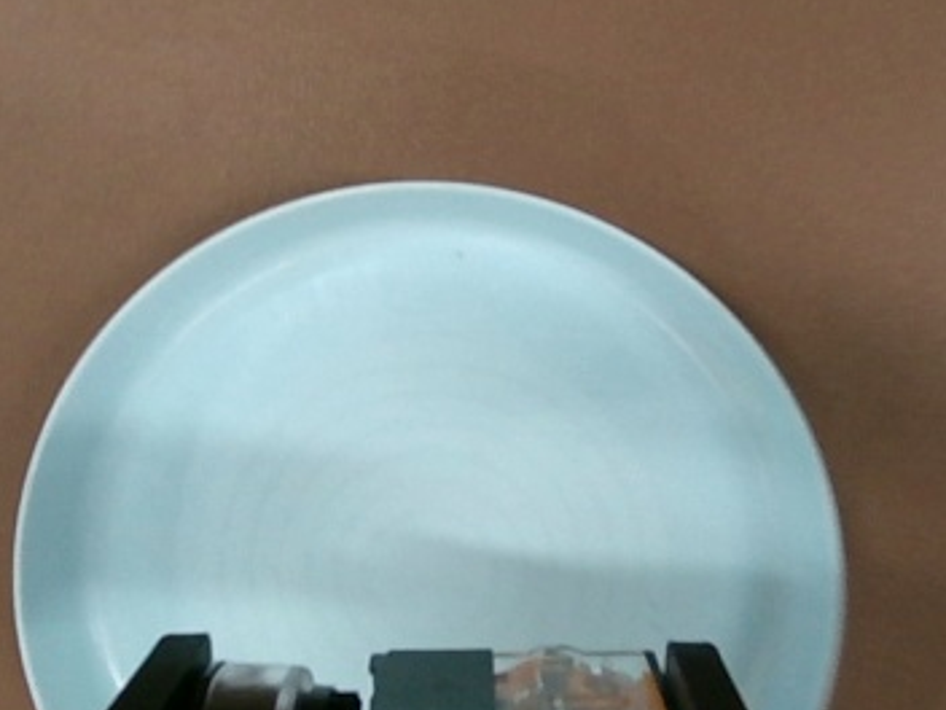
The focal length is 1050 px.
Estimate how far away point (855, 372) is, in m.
0.247
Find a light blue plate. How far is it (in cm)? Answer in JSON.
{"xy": [407, 412], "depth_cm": 24.4}
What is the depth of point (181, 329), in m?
0.235
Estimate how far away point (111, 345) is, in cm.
22.9
